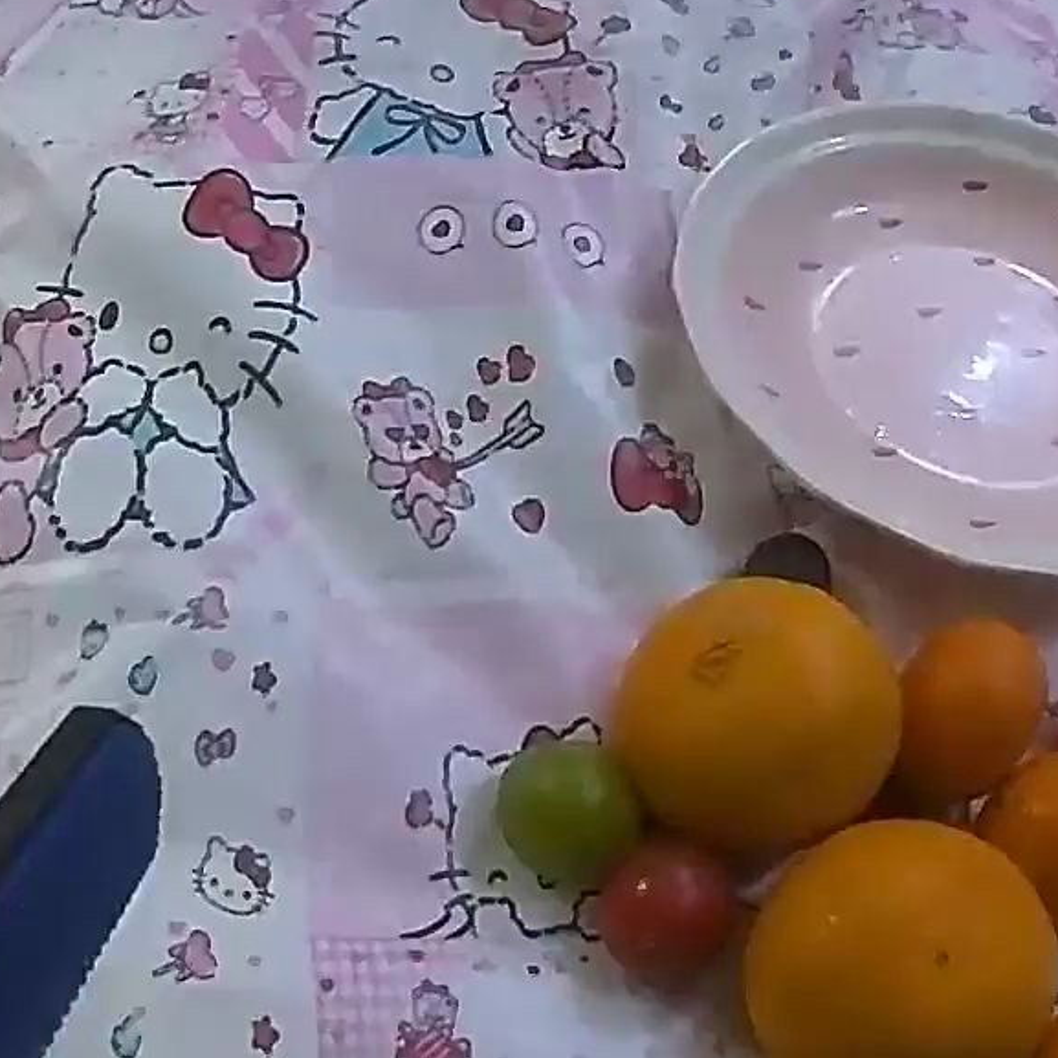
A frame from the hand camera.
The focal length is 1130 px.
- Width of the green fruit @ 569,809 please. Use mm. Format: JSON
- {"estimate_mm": 31}
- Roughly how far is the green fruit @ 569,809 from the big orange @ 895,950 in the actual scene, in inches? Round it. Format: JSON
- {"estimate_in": 3}
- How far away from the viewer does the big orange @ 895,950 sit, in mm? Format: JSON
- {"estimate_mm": 187}
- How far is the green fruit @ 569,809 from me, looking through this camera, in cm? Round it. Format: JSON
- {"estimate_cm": 22}
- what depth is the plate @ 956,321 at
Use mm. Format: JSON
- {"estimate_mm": 361}
